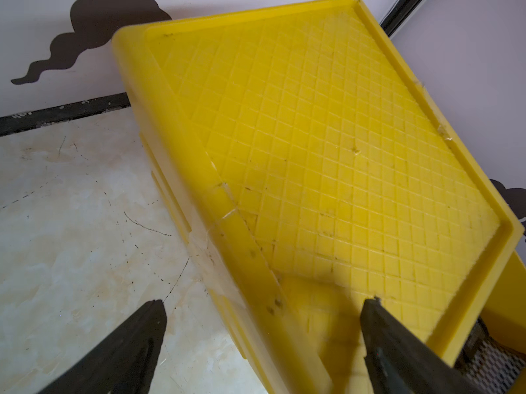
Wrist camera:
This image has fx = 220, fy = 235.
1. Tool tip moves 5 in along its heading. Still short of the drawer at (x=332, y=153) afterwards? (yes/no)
no
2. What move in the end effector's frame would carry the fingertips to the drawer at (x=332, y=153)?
right 4.1 cm / up 5.0 cm / forward 5.4 cm
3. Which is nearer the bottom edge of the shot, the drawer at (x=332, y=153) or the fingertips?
the fingertips
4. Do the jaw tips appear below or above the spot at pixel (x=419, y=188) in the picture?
below
